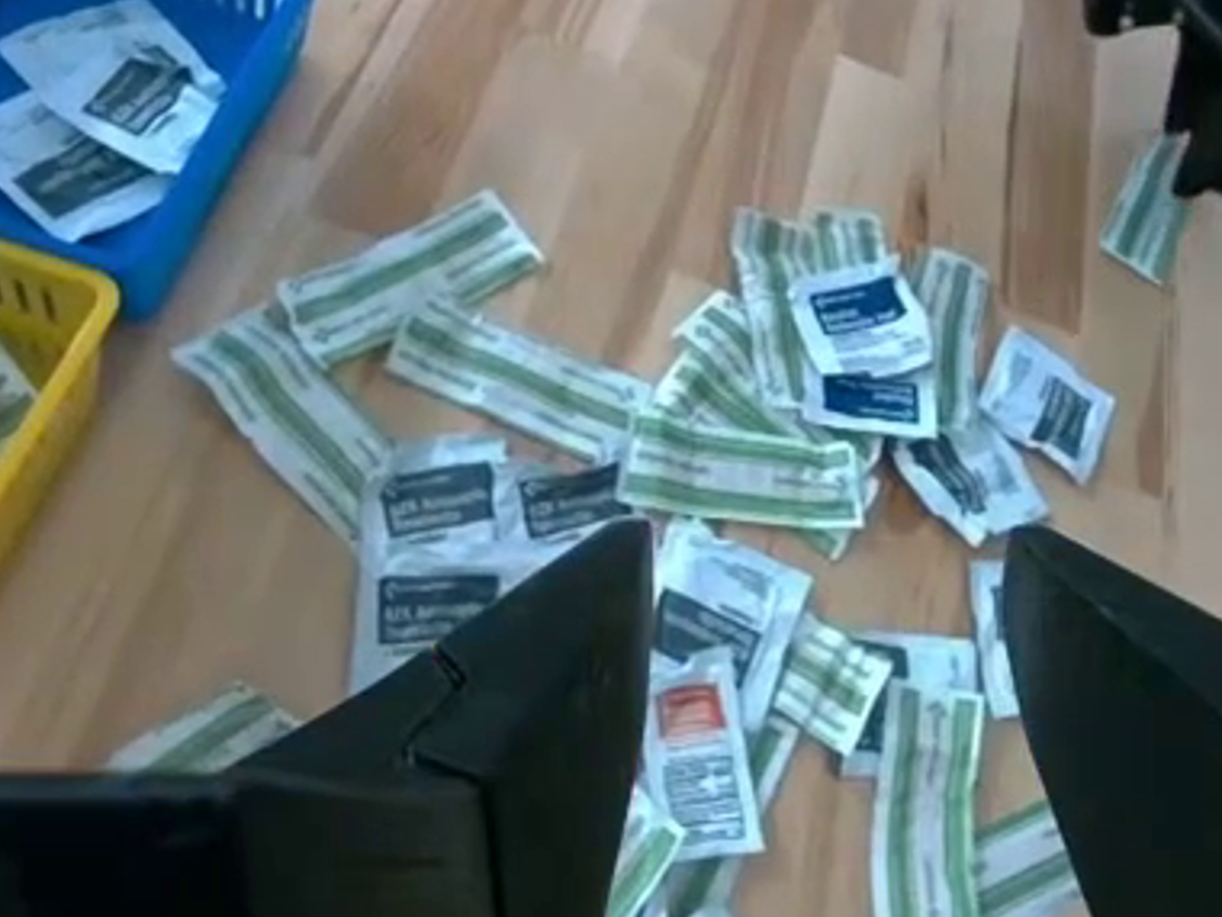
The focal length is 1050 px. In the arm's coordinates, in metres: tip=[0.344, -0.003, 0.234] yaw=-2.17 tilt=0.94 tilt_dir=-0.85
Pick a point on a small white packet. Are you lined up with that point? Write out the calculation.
Small white packet: at (863, 323)
Going straight down, the gripper lands at: (529, 870)
Error right in the picture ≈ 0.105 m
Error up in the picture ≈ 0.196 m
Picture right, in the arm's axes = (cos(yaw), sin(yaw)) = (cos(-2.17), sin(-2.17)) = (-0.564, -0.826)
Picture up, in the arm's axes = (-sin(yaw), cos(yaw)) = (0.826, -0.564)
Move = error right × picture right + error up × picture up = 0.105 × (-0.564, -0.826) + 0.196 × (0.826, -0.564) = (0.103, -0.197) m
Target = tip + move = (0.344, -0.003) + (0.103, -0.197) = (0.447, -0.200) m
Length of the move = √(0.103² + (-0.197)²) = 0.222 m
Lined up (within 0.02 m)? 0.222 ≥ 0.02, so no
